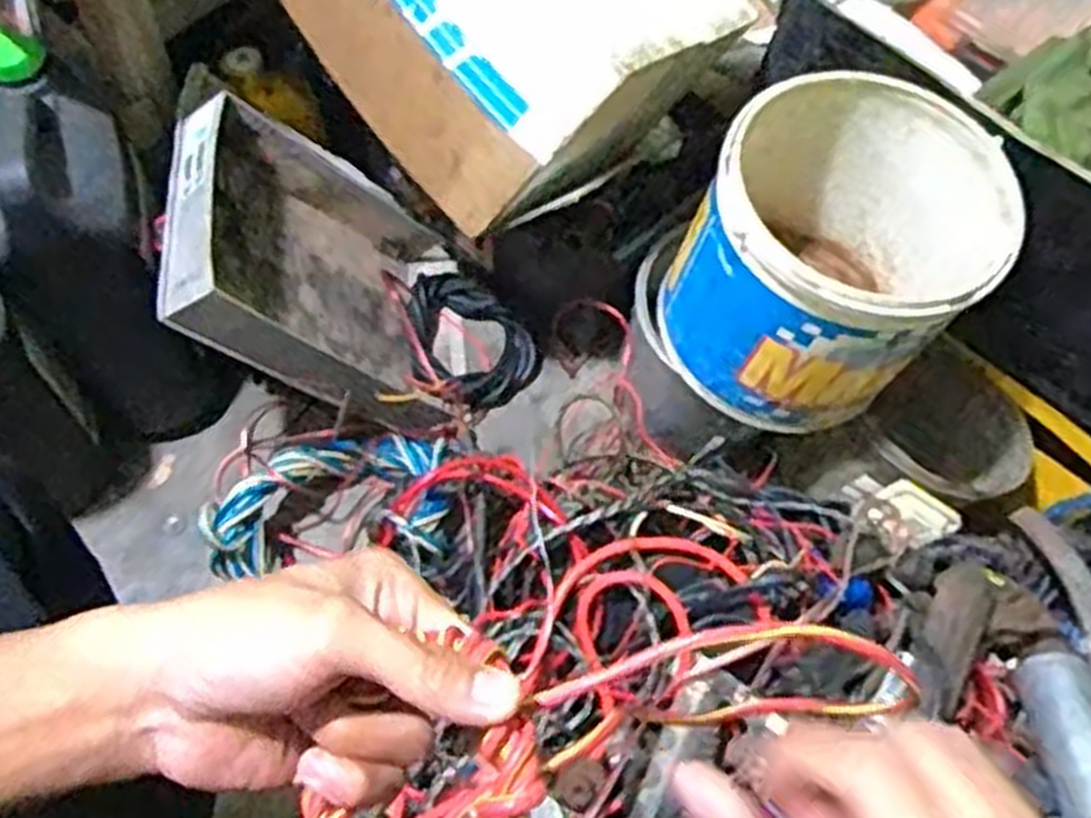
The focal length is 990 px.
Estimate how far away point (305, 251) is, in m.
0.864
